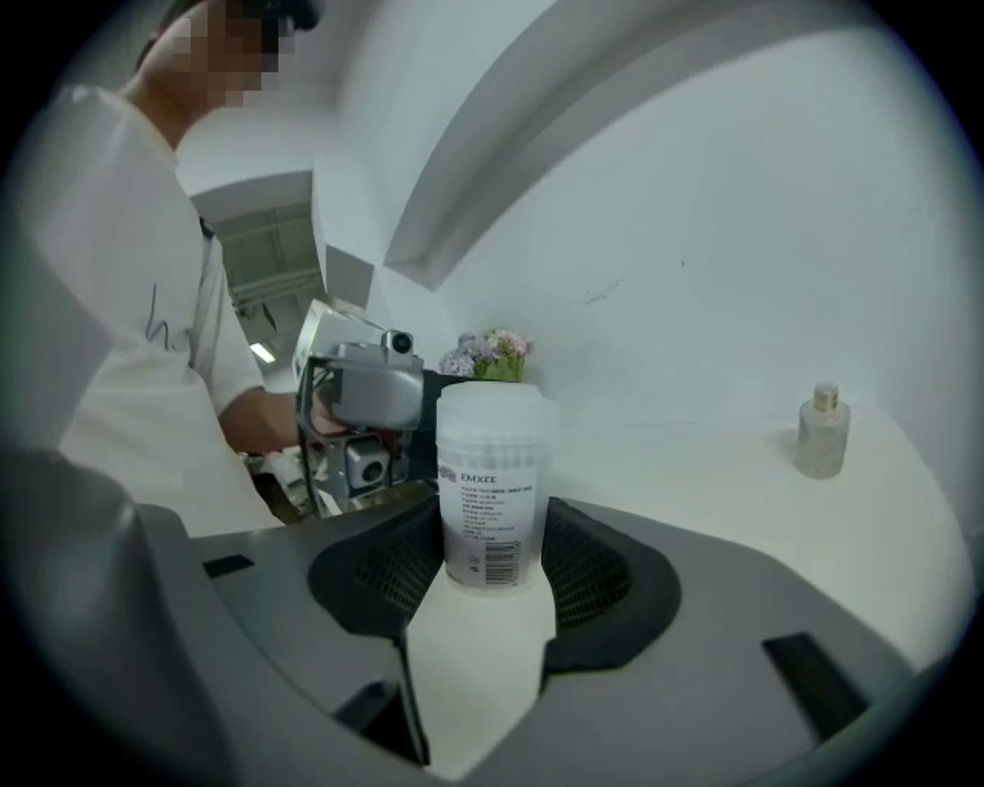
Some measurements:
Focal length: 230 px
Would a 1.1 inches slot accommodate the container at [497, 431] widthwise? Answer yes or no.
no
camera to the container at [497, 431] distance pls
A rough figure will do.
roughly 3 inches
